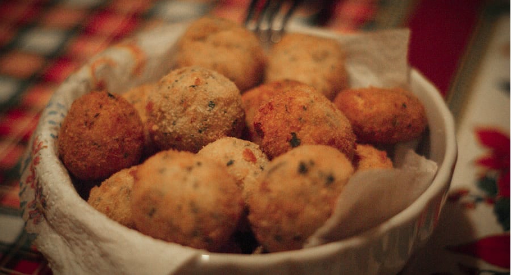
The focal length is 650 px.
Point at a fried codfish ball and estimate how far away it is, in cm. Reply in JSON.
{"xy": [185, 199], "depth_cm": 25.3}
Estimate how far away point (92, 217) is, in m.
0.261
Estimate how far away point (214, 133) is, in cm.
30.8
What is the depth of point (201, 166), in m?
0.263
